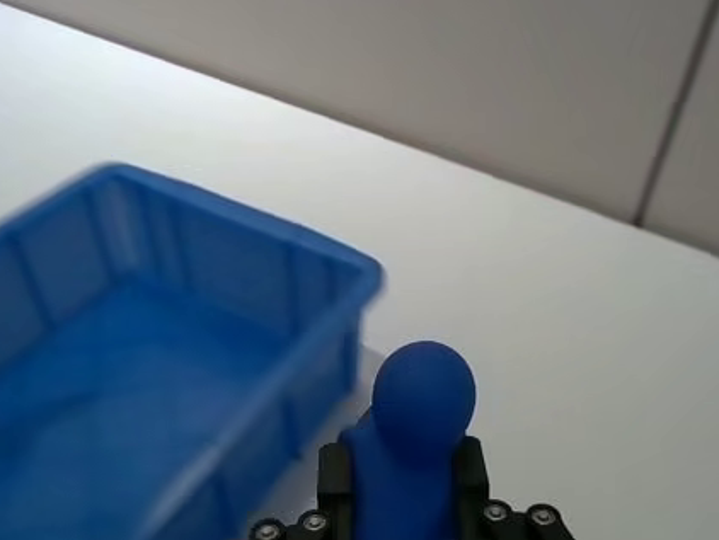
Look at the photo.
Please determine how far apart the point at (x=529, y=48) and the point at (x=241, y=58) are. Use centimeters. Leave out the unit.
27.3
distance camera the point at (x=152, y=137)
Use centimeters. Leave out the unit.
54.8
Of the point at (x=290, y=535) and the point at (x=14, y=356), which lies nearer to the camera?
point at (x=290, y=535)
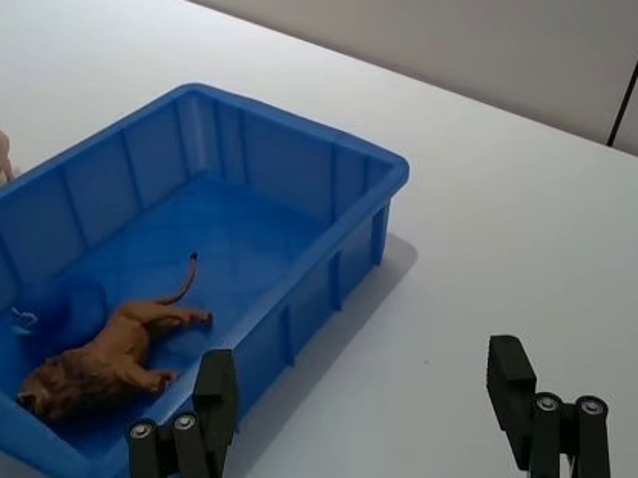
Please determine how far apart the point at (x=197, y=213) and the point at (x=55, y=362) are. Use centimeters. Leave out the unit.
15.5
distance camera the point at (x=290, y=19)
Use centimeters. Leave out the unit.
65.4
Of the point at (x=55, y=362) and the point at (x=416, y=9), which lies nearer to the camera?
point at (x=55, y=362)
